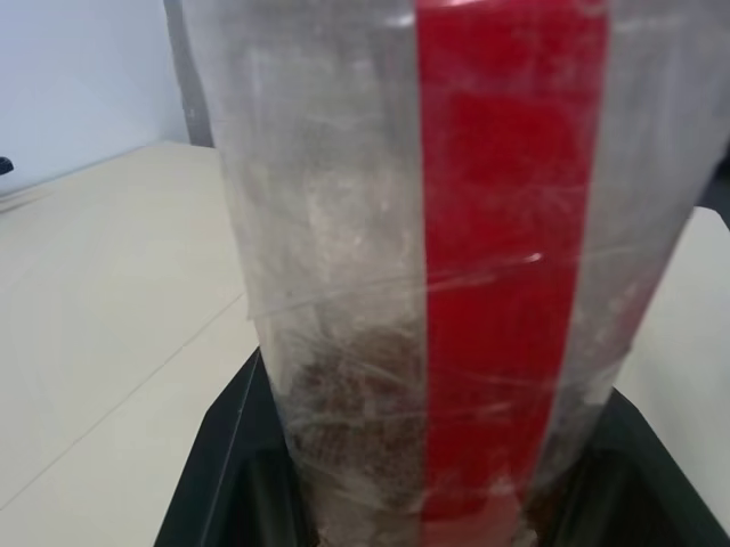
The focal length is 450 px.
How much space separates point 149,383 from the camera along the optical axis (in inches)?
11.64

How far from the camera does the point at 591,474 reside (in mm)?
63

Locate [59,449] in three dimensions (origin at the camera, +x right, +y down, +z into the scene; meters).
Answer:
(-0.172, 0.099, 0.251)

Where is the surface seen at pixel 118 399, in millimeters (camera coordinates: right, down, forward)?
(-156, 79, 282)

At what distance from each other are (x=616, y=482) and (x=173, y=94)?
893 mm

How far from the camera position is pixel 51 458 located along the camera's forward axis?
0.810 feet

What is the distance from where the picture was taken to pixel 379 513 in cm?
6.4

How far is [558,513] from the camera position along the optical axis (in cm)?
6.6

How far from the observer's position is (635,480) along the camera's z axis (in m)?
0.060

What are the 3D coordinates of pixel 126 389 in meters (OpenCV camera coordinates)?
(-0.155, 0.074, 0.290)

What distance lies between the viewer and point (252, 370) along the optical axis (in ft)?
0.229

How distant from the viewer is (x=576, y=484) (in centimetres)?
6.4

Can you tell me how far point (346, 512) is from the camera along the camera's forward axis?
64mm
